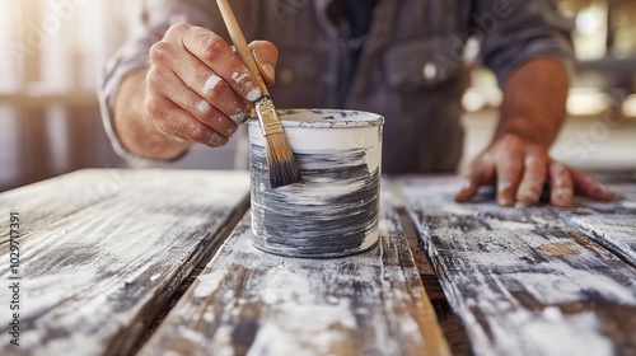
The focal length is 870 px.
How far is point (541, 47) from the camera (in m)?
1.063
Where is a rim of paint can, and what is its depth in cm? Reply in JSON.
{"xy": [326, 118], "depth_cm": 71.7}
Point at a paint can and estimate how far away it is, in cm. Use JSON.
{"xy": [322, 186], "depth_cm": 64.2}
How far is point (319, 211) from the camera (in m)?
0.645
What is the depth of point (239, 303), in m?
0.573
